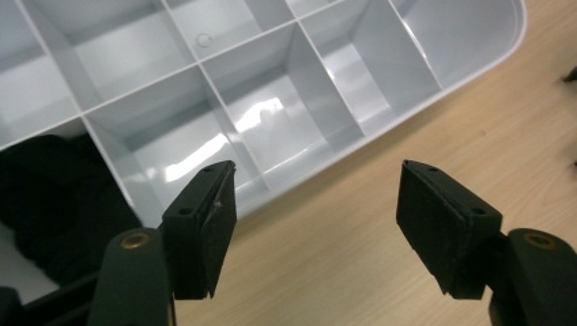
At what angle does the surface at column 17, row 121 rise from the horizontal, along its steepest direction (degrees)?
roughly 3 degrees

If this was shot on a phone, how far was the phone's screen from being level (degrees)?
roughly 14 degrees

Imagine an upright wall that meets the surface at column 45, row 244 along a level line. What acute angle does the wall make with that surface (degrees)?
roughly 68 degrees

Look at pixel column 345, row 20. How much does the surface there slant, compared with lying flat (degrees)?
roughly 90 degrees

